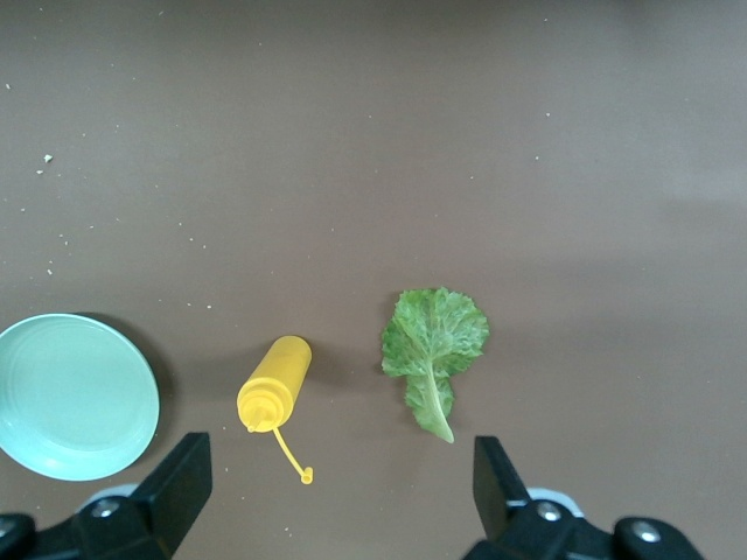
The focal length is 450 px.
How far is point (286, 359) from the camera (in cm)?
43.6
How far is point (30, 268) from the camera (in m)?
0.498
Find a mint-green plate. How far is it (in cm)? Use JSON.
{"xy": [78, 391], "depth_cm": 51.9}
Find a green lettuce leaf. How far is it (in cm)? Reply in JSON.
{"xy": [437, 331], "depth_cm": 49.8}
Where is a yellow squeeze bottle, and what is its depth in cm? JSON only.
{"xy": [265, 399], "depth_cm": 36.7}
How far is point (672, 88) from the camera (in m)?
0.472
